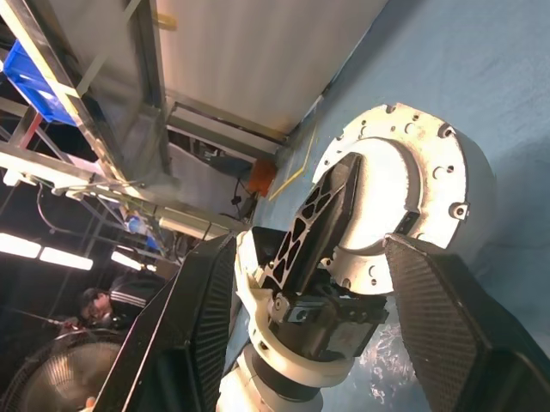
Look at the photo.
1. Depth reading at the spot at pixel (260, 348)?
17.3 centimeters, roughly.
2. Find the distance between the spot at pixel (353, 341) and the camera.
The camera is 16.3 centimeters from the spot at pixel (353, 341).
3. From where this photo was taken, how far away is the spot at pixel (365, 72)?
Roughly 56.5 centimeters.
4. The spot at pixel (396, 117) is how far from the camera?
About 14.6 centimeters.
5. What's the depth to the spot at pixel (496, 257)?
Looks like 19.6 centimeters.
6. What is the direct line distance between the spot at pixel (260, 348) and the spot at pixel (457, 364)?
Looks like 12.1 centimeters.
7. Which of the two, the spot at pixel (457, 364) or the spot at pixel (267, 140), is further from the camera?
That's the spot at pixel (267, 140).
